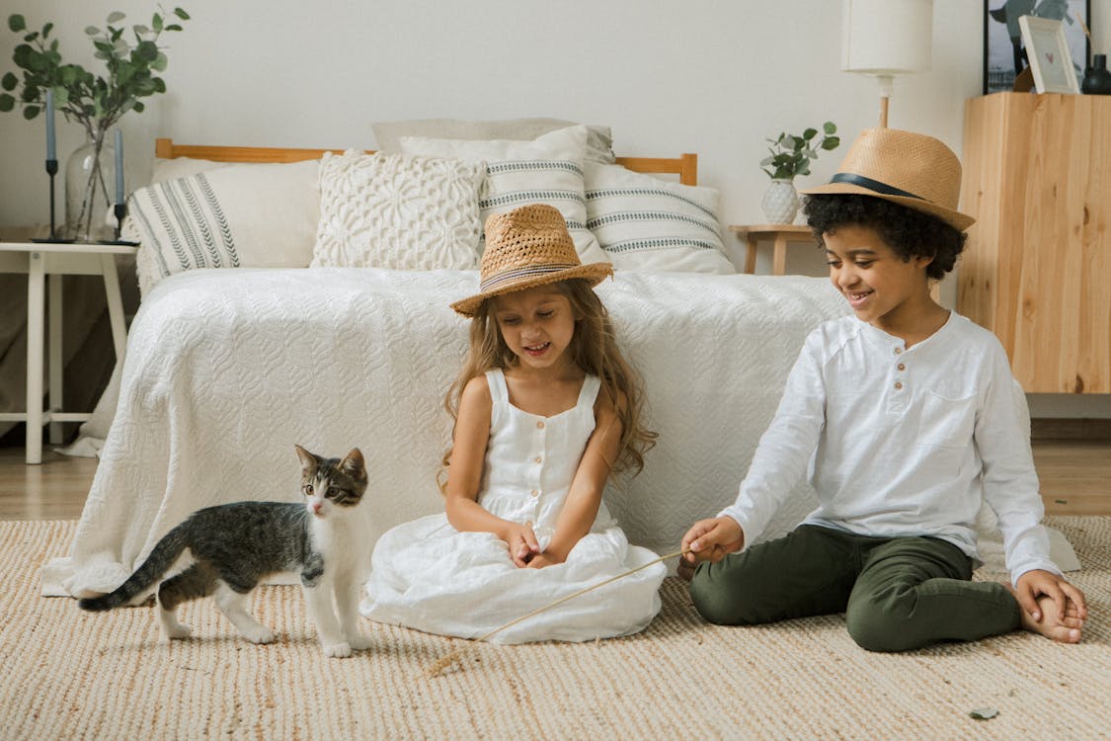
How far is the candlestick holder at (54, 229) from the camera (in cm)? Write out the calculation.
Opposite edges: (57, 160), (51, 243)
True size ≈ 21.3 cm
Apparent size = sqrt((57 - 51)^2 + (243 - 160)^2) = 83 px
Focal length ≈ 1190 px
Distance = focal length * true size / apparent size = 1190 * 21.3 / 83 = 305.4 cm
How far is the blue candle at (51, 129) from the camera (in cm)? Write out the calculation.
Opposite edges: (50, 90), (51, 160)
True size ≈ 17.9 cm
Apparent size = sqrt((51 - 50)^2 + (160 - 90)^2) = 70 px
Distance = focal length * true size / apparent size = 1190 * 17.9 / 70 = 304.3 cm
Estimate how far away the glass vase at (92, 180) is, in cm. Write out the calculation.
Opposite edges: (88, 142), (88, 238)
True size ≈ 26.0 cm
Apparent size = 238 - 142 = 96 px
Distance = focal length * true size / apparent size = 1190 * 26.0 / 96 = 322.3 cm
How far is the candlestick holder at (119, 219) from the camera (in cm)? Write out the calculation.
Opposite edges: (123, 202), (123, 245)
True size ≈ 11.4 cm
Apparent size = 245 - 202 = 43 px
Distance = focal length * true size / apparent size = 1190 * 11.4 / 43 = 315.5 cm
